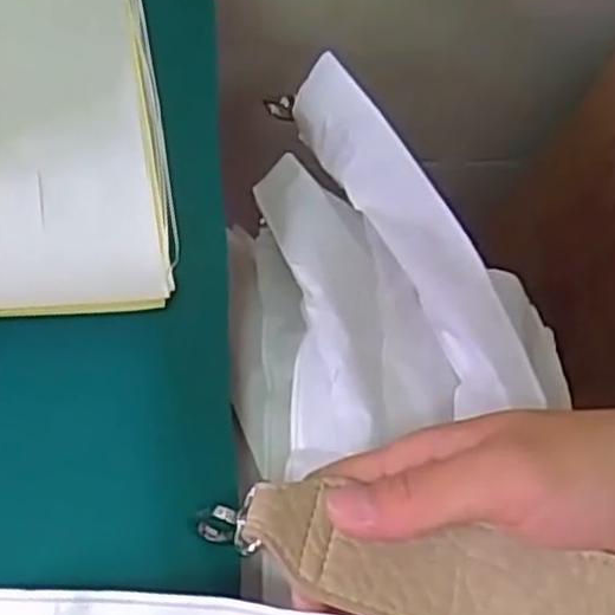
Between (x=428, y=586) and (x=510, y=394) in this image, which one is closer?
(x=428, y=586)

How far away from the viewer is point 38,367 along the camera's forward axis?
297 millimetres

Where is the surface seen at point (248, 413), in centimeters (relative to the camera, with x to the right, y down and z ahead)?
(-2.7, 4.7, 36.3)

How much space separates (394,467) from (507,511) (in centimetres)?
4.0

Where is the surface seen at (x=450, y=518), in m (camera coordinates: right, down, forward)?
(0.040, 0.062, 0.249)

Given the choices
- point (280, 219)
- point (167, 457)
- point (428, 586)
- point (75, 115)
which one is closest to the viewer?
point (428, 586)

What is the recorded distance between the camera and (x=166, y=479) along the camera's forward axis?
30.3 cm

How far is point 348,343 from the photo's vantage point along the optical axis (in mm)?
338

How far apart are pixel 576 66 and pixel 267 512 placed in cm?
66.4

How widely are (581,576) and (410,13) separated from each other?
55.2cm

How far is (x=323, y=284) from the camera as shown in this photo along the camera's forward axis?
1.171 feet

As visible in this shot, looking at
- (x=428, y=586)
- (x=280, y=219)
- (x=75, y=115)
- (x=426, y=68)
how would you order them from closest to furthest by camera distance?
(x=428, y=586) → (x=75, y=115) → (x=280, y=219) → (x=426, y=68)

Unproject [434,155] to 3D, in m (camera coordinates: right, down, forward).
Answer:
(0.128, -0.159, 0.896)

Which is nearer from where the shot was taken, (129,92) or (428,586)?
(428,586)

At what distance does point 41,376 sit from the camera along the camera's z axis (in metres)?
0.296

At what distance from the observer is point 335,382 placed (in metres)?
0.333

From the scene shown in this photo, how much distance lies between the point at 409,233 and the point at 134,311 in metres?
0.126

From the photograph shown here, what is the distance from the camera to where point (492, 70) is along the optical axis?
0.785 m

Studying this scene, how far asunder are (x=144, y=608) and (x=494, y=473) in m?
0.117

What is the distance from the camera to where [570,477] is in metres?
0.240

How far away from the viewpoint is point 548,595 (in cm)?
25.8
